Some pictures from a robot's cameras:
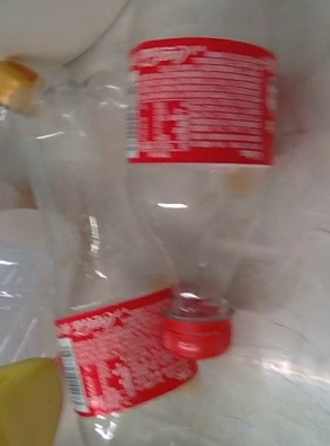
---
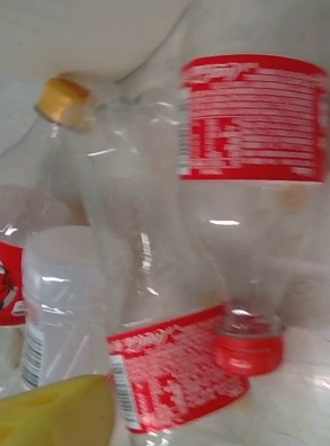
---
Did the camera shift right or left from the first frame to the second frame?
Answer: left
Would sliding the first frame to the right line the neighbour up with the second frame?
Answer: yes
